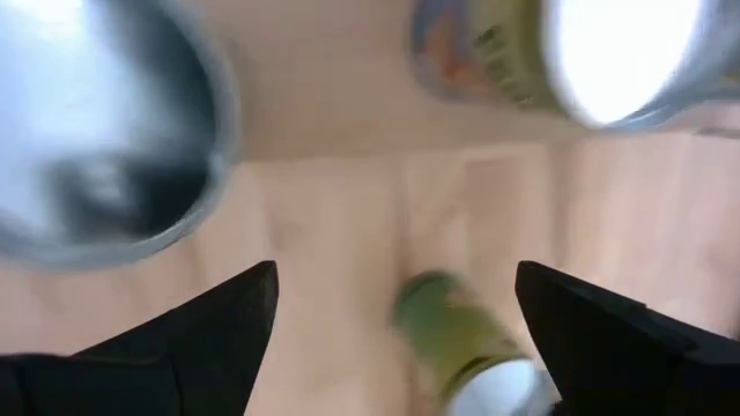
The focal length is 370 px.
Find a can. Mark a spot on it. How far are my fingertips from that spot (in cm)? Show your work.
Where the fingertips would meet: pixel (404, 273), depth: about 10.9 cm
Can: pixel (481, 377), depth: about 20.6 cm
Forward = object depth - fingertip depth = 20.6 - 10.9 = 9.7 cm
Right of the fingertips: about 5.2 cm
Down from the fingertips: about 7.4 cm
Distance = sqrt(forward^2 + right^2 + down^2) = sqrt(9.7^2 + 5.2^2 + 7.4^2) = 13.3 cm
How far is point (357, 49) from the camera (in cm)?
18.2
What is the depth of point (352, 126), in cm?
19.5
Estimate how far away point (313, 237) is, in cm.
25.2
